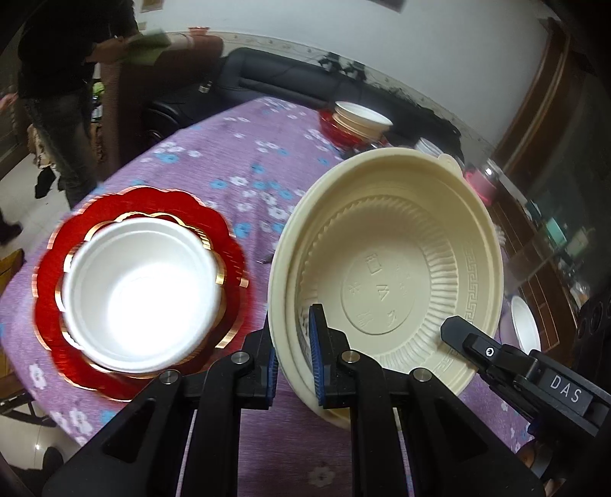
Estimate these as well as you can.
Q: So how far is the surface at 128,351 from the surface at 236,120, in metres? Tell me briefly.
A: Close to 0.485 metres.
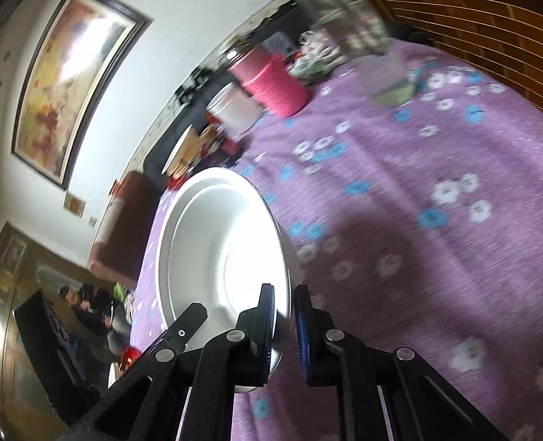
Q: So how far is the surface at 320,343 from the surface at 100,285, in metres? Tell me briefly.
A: Close to 3.799 metres.
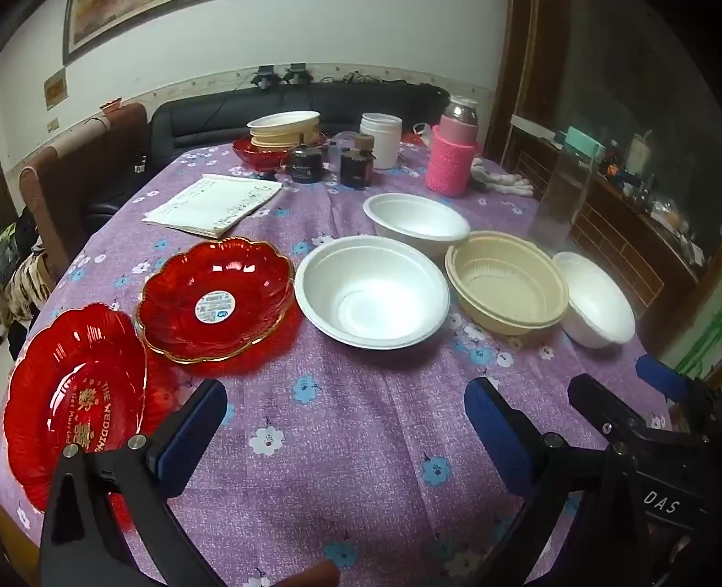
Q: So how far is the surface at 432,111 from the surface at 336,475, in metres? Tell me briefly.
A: Close to 1.696 metres.
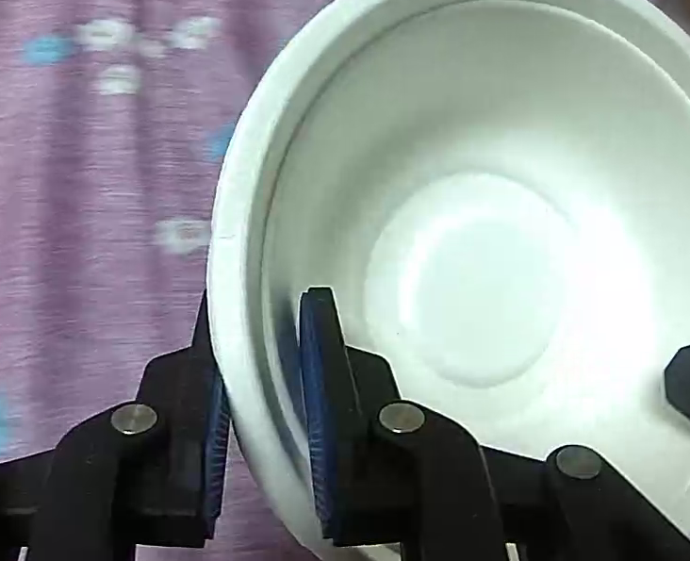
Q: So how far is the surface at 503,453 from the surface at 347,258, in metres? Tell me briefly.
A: Close to 0.074 metres.
